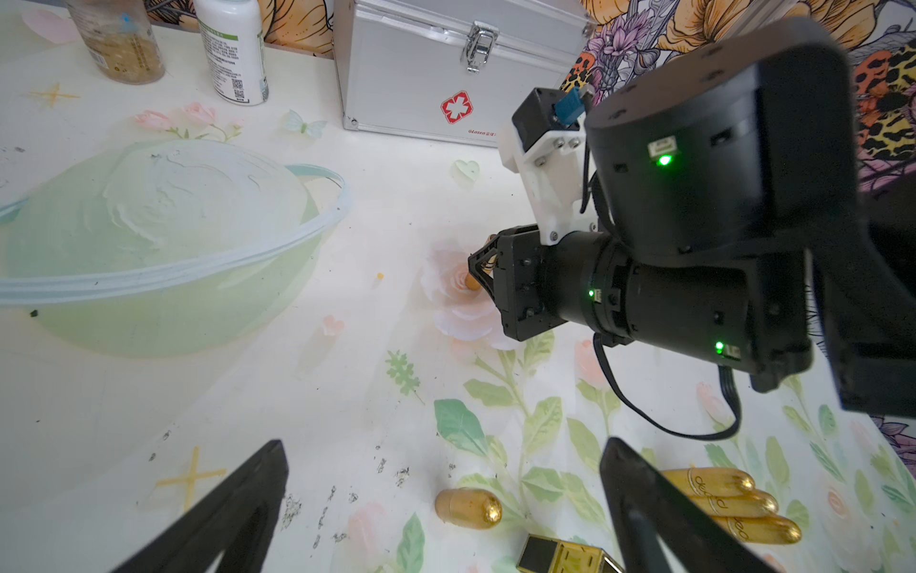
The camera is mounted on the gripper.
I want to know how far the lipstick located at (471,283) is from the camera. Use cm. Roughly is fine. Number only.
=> 32
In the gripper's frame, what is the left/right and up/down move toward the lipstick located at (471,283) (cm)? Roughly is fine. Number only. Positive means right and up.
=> [2, -6]
